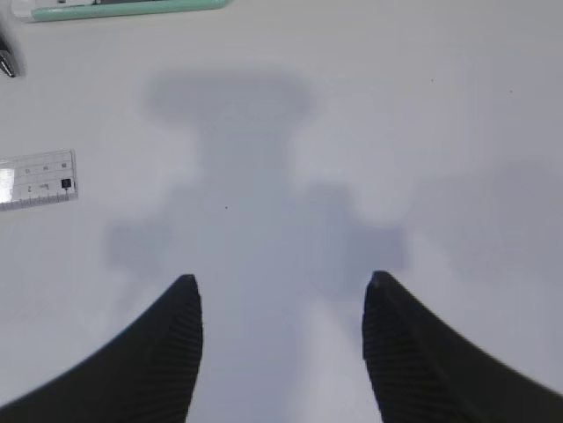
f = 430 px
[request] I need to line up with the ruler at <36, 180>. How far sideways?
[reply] Left by 137 mm
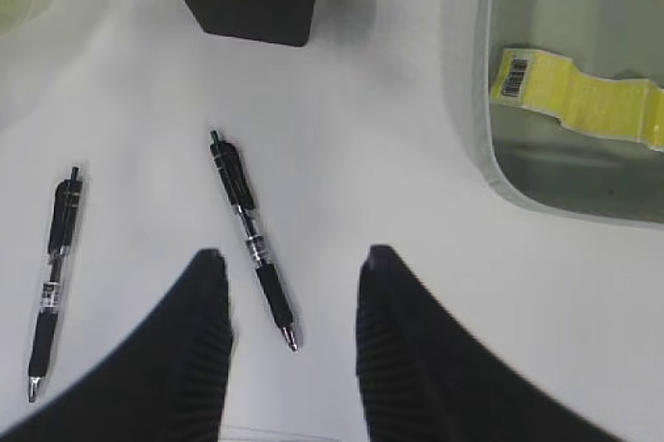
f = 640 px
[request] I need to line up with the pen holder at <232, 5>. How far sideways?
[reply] Left by 28 mm
